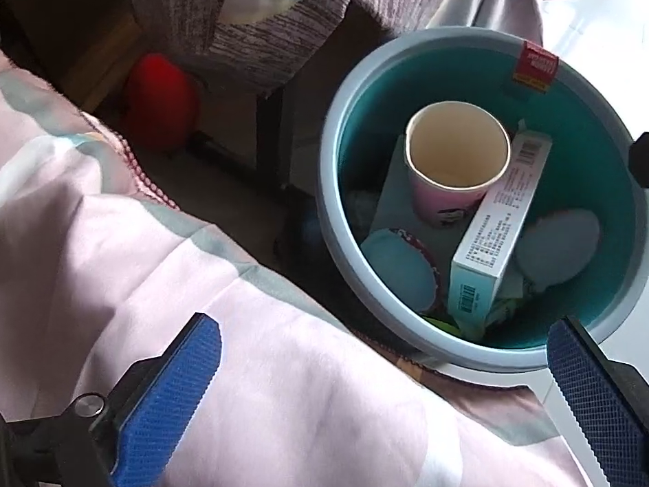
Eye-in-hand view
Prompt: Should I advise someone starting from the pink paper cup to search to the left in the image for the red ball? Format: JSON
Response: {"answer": "yes"}

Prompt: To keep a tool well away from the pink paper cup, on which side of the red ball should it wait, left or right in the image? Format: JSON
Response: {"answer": "left"}

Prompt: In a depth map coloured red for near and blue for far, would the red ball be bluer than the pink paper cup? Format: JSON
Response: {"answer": "yes"}

